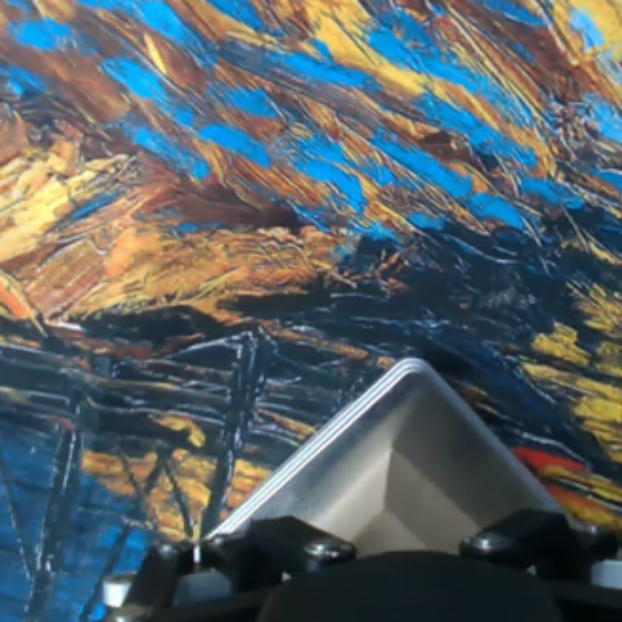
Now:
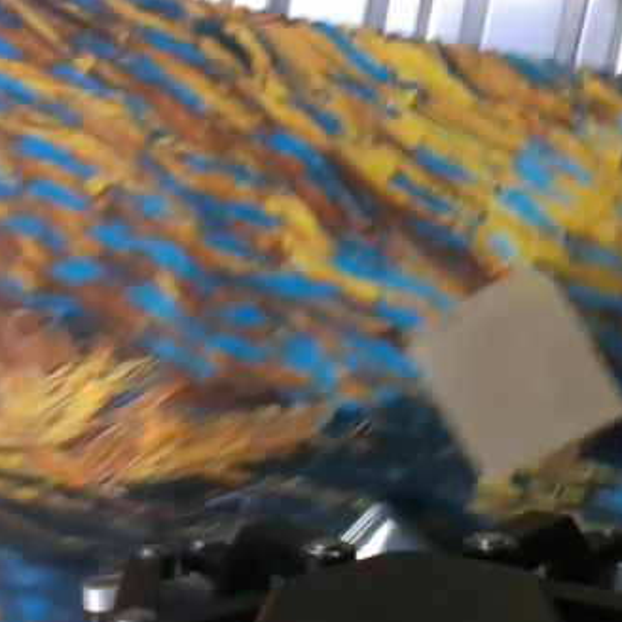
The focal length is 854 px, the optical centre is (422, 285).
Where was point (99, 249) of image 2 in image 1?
[72, 8]
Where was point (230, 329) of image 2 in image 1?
[232, 119]
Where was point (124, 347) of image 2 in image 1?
[94, 141]
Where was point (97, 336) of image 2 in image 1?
[61, 124]
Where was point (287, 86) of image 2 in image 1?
out of view
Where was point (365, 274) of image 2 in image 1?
[408, 58]
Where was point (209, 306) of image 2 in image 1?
[207, 87]
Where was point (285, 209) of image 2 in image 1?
out of view
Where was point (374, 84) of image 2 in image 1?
out of view
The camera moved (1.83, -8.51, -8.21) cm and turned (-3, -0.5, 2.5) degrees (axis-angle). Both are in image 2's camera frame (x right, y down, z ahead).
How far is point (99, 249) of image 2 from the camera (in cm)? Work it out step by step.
In image 1: (72, 8)
Lens distortion: small
Corrected for the turn = (72, 8) rotated by (3, 0.5, -2.5) degrees = (62, -25)
Disparity in y = -25 - 249 = -274 px
Pixels from centre = -25 - 285 = -310 px
Depth = (focal length * move down - pixels from centre * move ahead) / disparity = (854 * (-8.51) - (-310) * (-8.21)) / (-274) = (-7267.54 - 2545.1) / (-274) = -9812.64 / (-274) = 35.8 cm
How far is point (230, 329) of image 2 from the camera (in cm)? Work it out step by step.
In image 1: (232, 119)
Lens distortion: small
Corrected for the turn = (232, 119) rotated by (3, 0.5, -2.5) degrees = (230, 81)
Disparity in y = 81 - 329 = -248 px
Pixels from centre = 81 - 285 = -204 px
Depth = (focal length * move down - pixels from centre * move ahead) / disparity = (854 * (-8.51) - (-204) * (-8.21)) / (-248) = (-7267.54 - 1674.84) / (-248) = -8942.38 / (-248) = 36.1 cm
